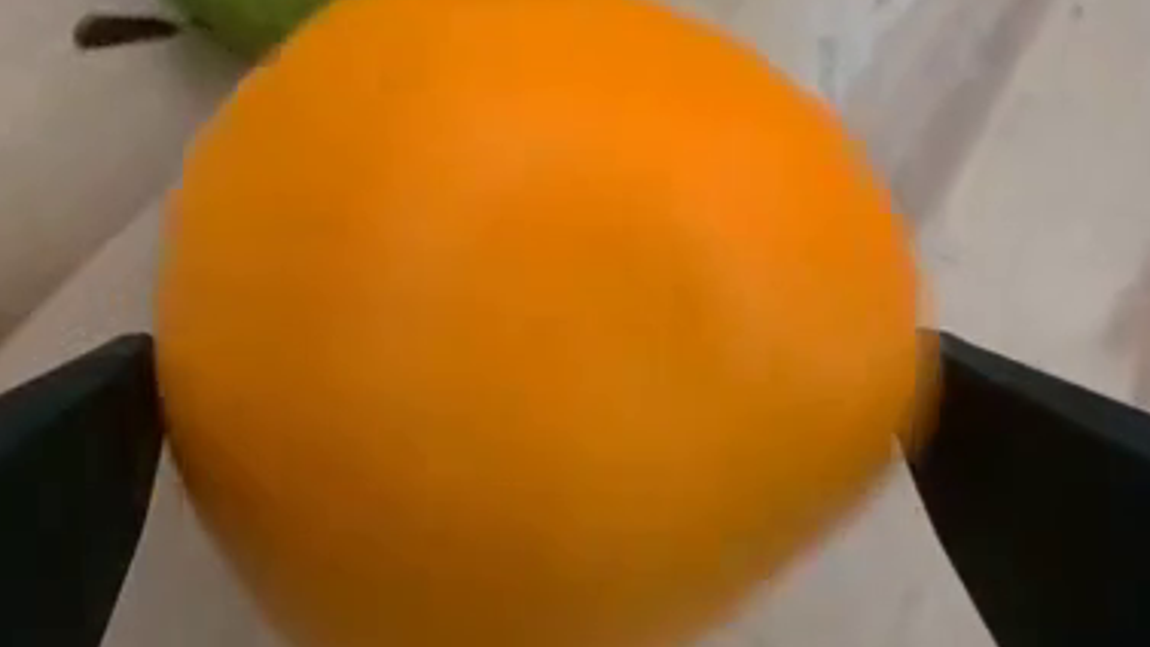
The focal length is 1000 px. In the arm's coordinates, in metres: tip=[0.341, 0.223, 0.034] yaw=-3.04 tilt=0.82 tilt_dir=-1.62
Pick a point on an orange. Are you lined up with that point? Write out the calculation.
Orange: at (535, 340)
Going straight down, the gripper lands at: (529, 376)
Gap right in the picture ≈ -0.008 m
Gap up in the picture ≈ -0.006 m, after correcting for the viewing angle (in raw pixels, the point is above the landing spot)
Picture right, in the arm's axes = (cos(yaw), sin(yaw)) = (cos(-3.04), sin(-3.04)) = (-0.995, -0.101)
Picture up, in the arm's axes = (-sin(yaw), cos(yaw)) = (0.101, -0.995)
Move = gap right · picture right + gap up · picture up = -0.008 · (-0.995, -0.101) + (-0.006) · (0.101, -0.995) = (0.007, 0.007) m
New position = tip + move = (0.341, 0.223) + (0.007, 0.007) = (0.348, 0.230) m
Length of the move = √(0.007² + 0.007²) = 0.010 m
Lined up (within 0.02 m)? 0.010 < 0.02, so yes
